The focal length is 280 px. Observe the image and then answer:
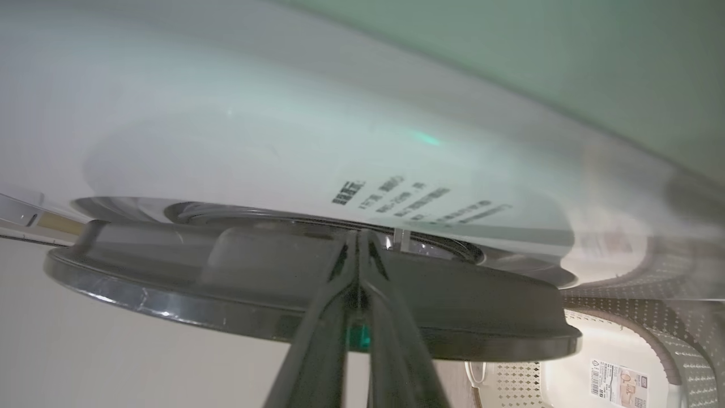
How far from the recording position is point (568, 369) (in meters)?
0.455

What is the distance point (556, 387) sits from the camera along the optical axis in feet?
1.524

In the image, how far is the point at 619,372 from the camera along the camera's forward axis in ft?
1.283

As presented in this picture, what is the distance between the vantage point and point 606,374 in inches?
15.98
